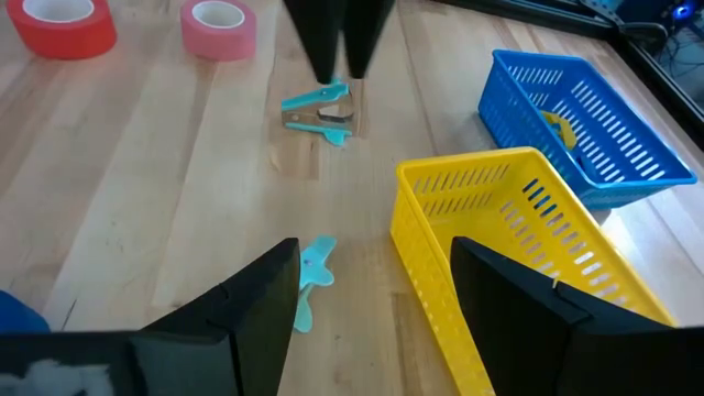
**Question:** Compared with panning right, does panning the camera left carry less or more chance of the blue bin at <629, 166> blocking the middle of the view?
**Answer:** less

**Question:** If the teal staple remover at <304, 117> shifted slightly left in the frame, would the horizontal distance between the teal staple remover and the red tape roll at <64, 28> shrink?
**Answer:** yes

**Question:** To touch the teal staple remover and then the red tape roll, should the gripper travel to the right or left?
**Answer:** left

